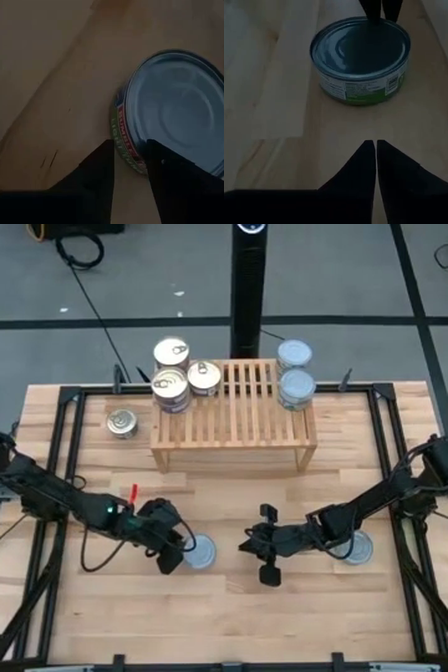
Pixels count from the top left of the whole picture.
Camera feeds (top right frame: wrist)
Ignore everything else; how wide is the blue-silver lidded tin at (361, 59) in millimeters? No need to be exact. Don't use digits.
Seventy-six millimetres.

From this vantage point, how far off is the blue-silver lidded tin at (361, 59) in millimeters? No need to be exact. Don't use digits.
One hundred sixty-three millimetres.

